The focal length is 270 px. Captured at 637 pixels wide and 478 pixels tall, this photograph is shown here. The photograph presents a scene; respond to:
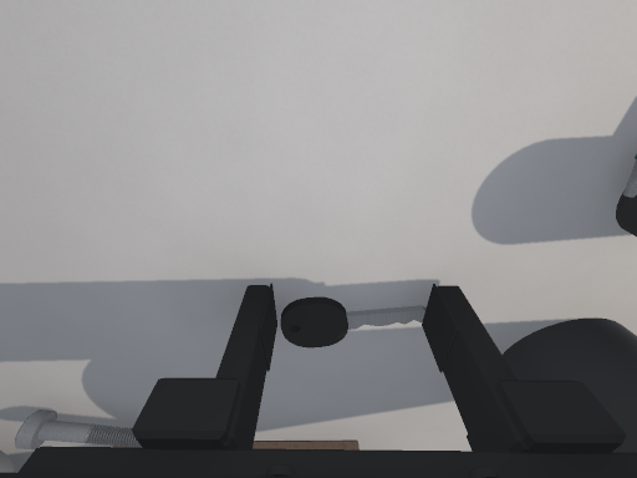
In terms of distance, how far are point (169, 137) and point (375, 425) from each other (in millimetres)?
171

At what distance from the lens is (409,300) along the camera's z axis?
9.7cm

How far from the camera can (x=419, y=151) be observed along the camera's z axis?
0.221 feet

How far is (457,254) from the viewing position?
8.6 cm

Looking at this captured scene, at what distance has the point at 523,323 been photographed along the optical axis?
106 millimetres

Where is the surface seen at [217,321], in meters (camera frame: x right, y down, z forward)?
(-0.038, 0.031, 0.101)

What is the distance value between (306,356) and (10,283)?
10.5 cm

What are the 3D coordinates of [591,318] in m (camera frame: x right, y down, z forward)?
(0.106, 0.031, 0.105)

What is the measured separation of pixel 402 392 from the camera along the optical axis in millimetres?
134

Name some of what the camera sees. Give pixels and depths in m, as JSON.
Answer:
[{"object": "key", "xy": [335, 320], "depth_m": 0.098}, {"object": "bolt", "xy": [70, 432], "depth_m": 0.130}]

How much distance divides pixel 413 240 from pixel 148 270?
84 millimetres

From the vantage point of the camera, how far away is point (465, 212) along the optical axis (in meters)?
0.078

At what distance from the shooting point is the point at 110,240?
80mm

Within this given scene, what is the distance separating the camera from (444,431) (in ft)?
0.528

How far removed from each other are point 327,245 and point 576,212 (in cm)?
7.2

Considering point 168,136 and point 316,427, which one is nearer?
point 168,136
